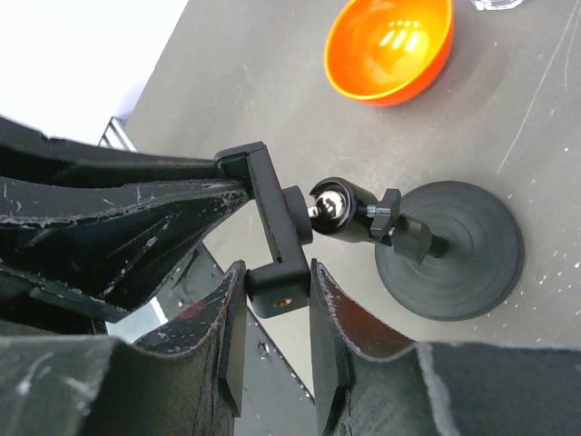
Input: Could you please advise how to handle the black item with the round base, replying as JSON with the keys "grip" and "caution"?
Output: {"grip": "hold the rigid bracket firmly but gently", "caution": "the joint may swivel, so move slowly and keep the base level"}
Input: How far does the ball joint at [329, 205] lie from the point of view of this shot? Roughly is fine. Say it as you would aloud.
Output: Sixteen centimetres
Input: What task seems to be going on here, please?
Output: Gripping a phone stand to move it
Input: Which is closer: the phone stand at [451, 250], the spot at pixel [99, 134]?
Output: The phone stand at [451, 250]
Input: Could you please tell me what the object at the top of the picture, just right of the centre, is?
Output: It is a shiny orange bowl.
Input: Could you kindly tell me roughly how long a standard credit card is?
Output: About 8.6 centimetres
